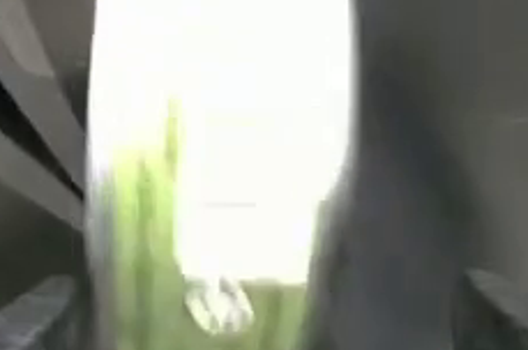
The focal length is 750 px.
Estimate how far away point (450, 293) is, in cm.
15.1
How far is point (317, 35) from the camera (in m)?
0.11
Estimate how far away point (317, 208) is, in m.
0.11
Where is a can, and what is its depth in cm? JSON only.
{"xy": [222, 111], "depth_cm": 11.1}
